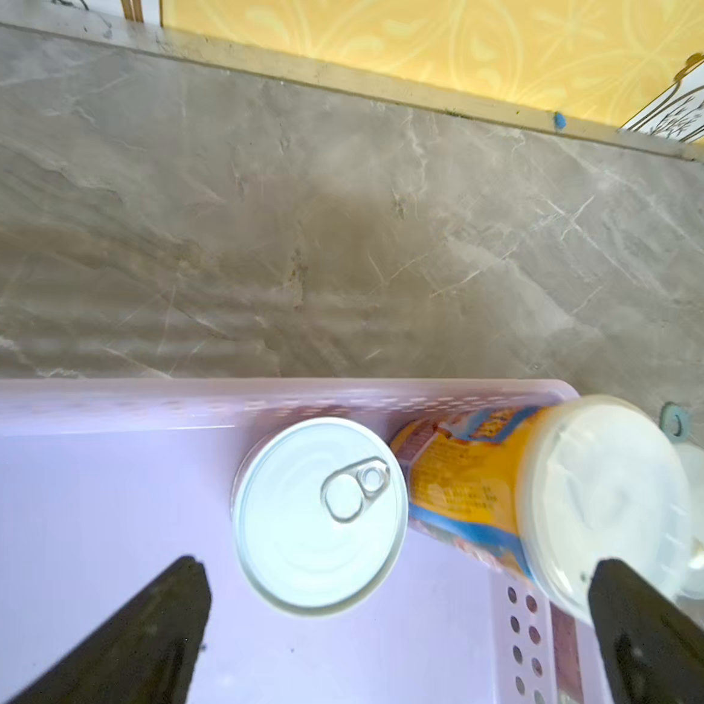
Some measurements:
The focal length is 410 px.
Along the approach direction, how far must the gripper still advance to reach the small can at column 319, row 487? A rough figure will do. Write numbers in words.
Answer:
seven centimetres
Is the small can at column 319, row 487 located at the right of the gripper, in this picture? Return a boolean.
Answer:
false
